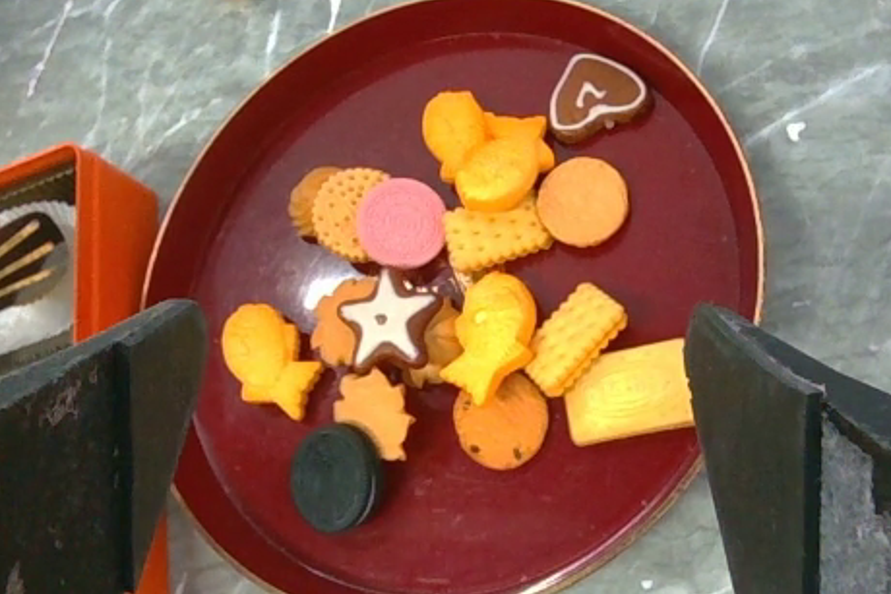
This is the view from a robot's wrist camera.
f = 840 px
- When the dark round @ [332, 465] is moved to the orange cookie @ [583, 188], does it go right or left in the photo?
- Right
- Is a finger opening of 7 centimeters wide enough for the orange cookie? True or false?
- True
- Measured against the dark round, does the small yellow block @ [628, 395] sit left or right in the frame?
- Right
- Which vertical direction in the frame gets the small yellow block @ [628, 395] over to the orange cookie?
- Up
